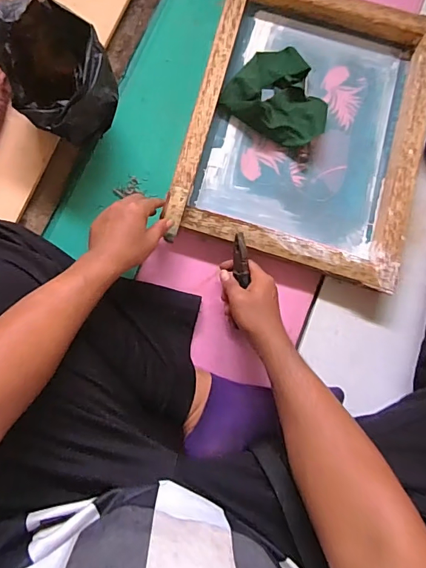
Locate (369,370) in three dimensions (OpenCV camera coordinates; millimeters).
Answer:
(224, 121, 695)

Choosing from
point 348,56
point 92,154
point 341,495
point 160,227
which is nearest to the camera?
point 341,495

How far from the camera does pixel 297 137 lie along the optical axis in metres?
0.703

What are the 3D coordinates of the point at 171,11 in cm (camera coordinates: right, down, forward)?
(-7.4, -48.6, 68.6)

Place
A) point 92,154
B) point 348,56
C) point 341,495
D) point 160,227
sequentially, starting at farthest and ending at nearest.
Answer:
point 348,56, point 92,154, point 160,227, point 341,495

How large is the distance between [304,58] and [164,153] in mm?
297

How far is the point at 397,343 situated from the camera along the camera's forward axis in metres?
0.702

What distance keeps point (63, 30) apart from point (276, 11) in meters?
0.370

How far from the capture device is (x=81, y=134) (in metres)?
0.571

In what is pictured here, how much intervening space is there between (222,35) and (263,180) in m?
0.254

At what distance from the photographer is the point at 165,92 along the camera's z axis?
683 millimetres

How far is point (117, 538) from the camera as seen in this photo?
0.349m

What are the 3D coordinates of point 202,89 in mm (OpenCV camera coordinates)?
(-20, -324, 662)

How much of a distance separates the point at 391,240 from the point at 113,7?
1.983ft

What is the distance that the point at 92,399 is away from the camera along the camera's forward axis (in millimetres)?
517

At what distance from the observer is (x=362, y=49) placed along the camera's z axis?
0.732m

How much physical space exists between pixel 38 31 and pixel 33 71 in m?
0.057

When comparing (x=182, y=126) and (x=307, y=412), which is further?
(x=182, y=126)

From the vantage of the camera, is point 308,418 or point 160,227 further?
point 160,227

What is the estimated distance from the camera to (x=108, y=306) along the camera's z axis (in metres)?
0.566

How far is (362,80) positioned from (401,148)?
13.8 centimetres

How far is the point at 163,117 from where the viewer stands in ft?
2.235

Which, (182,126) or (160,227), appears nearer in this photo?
(160,227)
